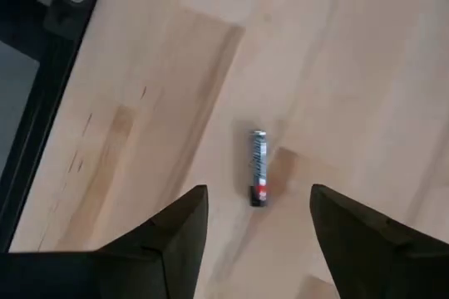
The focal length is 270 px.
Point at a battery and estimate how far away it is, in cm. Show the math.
Location: (258, 189)
Edge pixels: (259, 129), (259, 206)
Size in pixels = 206 − 129 = 77 px
Actual size ≈ 4.4 cm
Distance = focal length × actual size ÷ size in pixels = 270 × 4.4 ÷ 77 = 15.4 cm
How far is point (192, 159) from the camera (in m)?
0.17
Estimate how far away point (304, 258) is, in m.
0.16
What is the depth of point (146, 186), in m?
0.17
